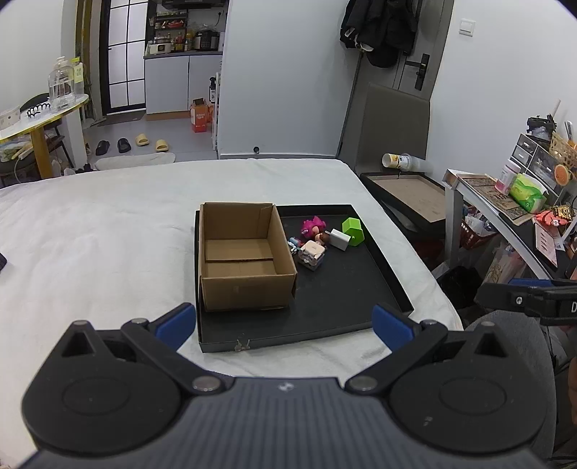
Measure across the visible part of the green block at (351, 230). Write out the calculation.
Actual span ≈ 6.8 cm
Edge pixels: (348, 217), (356, 245)
Apparent span = √((356 − 348)² + (245 − 217)²) = 29 px
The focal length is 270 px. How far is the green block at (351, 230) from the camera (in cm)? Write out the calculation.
Distance = focal length × actual span / apparent span = 270 × 6.8 / 29 = 63.3 cm
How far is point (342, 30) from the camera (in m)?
1.278
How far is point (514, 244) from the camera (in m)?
0.402
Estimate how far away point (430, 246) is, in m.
0.913
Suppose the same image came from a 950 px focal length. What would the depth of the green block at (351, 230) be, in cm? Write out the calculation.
Distance = focal length × actual span / apparent span = 950 × 6.8 / 29 = 222.8 cm
